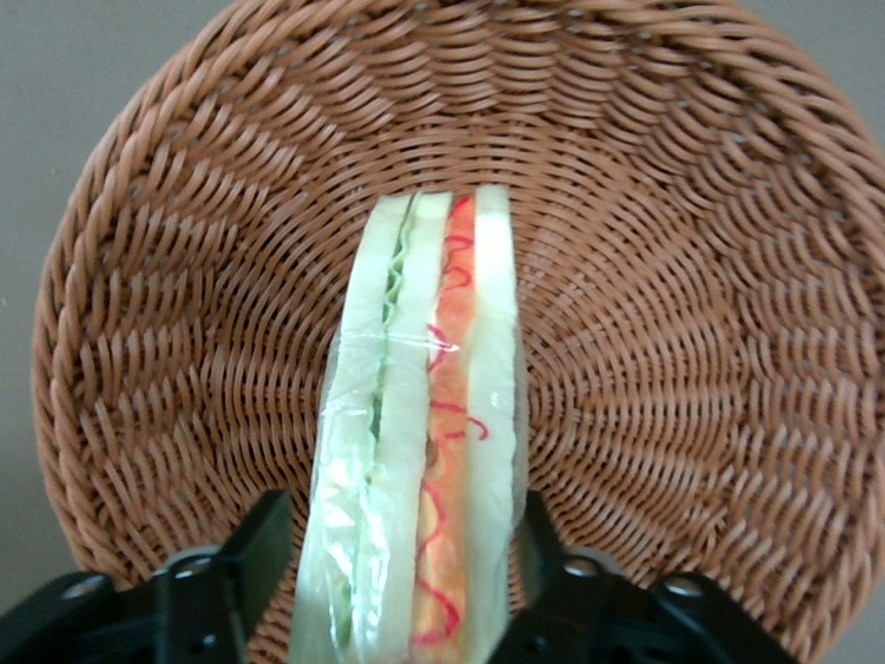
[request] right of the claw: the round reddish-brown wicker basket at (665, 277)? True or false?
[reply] True.
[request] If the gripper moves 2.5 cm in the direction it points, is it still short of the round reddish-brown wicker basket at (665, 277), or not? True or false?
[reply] True.
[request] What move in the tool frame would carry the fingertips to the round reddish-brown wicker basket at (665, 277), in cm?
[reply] Right by 9.7 cm, up by 6.8 cm, forward by 5.3 cm.
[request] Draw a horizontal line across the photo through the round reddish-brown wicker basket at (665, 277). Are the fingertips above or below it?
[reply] Below.
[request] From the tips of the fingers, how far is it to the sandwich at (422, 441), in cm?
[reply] 4.2 cm.
